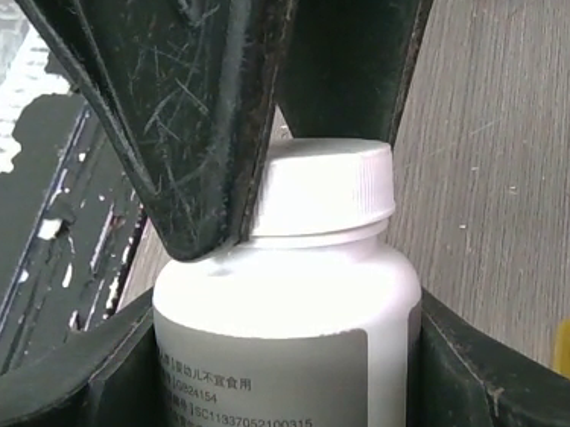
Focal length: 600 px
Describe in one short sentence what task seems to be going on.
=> A gripper seems to be grasping or handling a small container.
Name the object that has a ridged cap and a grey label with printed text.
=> A white plastic bottle
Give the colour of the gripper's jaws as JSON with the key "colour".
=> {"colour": "black"}
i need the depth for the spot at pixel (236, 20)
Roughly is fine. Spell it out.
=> Eight centimetres.
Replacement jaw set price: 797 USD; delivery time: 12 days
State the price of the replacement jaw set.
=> 797 USD
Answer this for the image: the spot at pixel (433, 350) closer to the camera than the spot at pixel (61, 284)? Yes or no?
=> Yes.
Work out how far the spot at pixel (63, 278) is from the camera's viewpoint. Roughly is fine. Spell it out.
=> Thirty-four centimetres.
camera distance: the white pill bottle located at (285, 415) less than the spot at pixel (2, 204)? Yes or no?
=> Yes.
